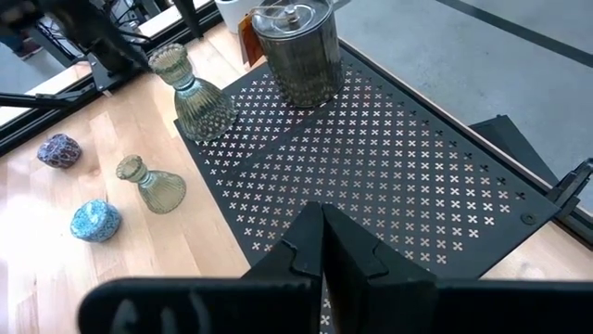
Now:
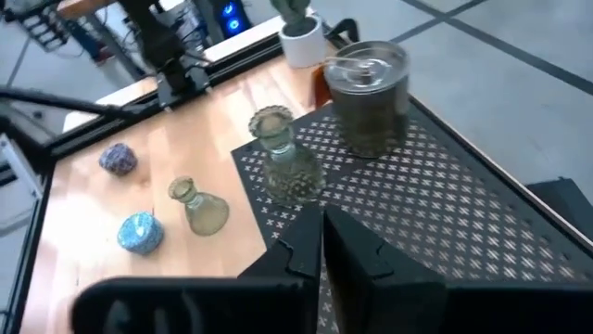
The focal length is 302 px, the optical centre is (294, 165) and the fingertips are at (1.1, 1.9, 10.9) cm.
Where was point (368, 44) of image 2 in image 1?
out of view
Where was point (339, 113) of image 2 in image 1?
[273, 65]
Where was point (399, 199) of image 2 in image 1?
[350, 151]
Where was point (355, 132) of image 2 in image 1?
[290, 82]
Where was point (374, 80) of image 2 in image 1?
[301, 25]
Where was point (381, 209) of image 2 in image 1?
[335, 164]
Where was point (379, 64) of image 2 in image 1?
[305, 9]
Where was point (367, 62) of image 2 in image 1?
[292, 7]
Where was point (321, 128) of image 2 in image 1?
[262, 85]
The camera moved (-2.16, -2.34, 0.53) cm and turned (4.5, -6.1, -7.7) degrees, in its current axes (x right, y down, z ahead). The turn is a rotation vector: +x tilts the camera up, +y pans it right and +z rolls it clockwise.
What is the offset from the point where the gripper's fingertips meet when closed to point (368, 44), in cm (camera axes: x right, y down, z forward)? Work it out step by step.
In image 1: out of view, so can't triangulate
Depth by eye ≈ 29.0 cm
Right of the camera = (x − centre x) × depth / focal length = (368 − 294) × 29.0 / 302 = 7.1 cm
Down from the camera = (y − centre y) × depth / focal length = (44 − 165) × 29.0 / 302 = -11.6 cm
From the fingertips = (right, down, depth) − fingertips = (7.1, -11.6, 29.0) − (1.1, 1.9, 10.9) = (6.0, -13.5, 18.1) cm
Between the fingers? no
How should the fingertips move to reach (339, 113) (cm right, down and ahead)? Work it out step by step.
In image 1: (273, 65)
Lens distortion: small
Without the rotation = (273, 65) rotated by (-4.5, 6.1, 7.7) degrees = (317, 91)
Parallax in x = 317 − 339 = -22 px
Pixels from centre = 317 − 294 = 23 px
Depth = (focal length × move right − pixels from centre × move ahead) / parallax = (302 × (-2.16) − 23 × 0.53) / (-22) = (-652.32 − 12.19) / (-22) = -664.51 / (-22) = 30.2 cm
Right of the camera = (x − centre x) × depth / focal length = (339 − 294) × 30.2 / 302 = 4.5 cm
Down from the camera = (y − centre y) × depth / focal length = (113 − 165) × 30.2 / 302 = -5.2 cm
From the fingertips = (right, down, depth) − fingertips = (4.5, -5.2, 30.2) − (1.1, 1.9, 10.9) = (3.4, -7.1, 19.3) cm
Between the fingers? no
